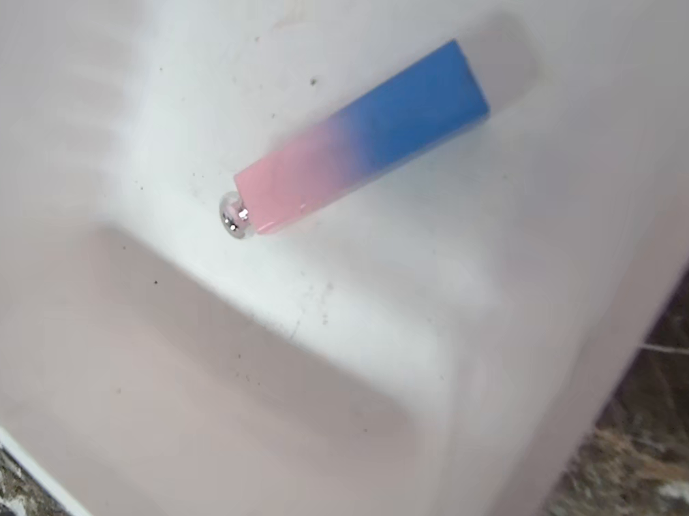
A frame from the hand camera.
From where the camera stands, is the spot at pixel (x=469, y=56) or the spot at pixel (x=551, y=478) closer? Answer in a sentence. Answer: It looks like the spot at pixel (x=551, y=478) is nearer.
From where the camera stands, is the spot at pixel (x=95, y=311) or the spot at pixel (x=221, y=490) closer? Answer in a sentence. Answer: It looks like the spot at pixel (x=221, y=490) is nearer.
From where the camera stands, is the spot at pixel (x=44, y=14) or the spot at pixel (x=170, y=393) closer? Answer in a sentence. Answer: It looks like the spot at pixel (x=44, y=14) is nearer.
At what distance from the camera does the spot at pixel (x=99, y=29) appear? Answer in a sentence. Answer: That's 138 mm.
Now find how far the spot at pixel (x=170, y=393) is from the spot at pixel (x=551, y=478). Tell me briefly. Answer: Best guess: 121 mm.
